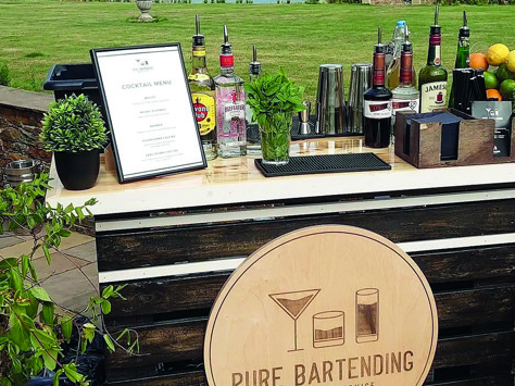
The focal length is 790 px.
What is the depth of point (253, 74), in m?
2.527
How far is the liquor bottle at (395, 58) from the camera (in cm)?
272.9
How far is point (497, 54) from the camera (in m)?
2.645
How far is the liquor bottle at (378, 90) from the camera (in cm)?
250.2
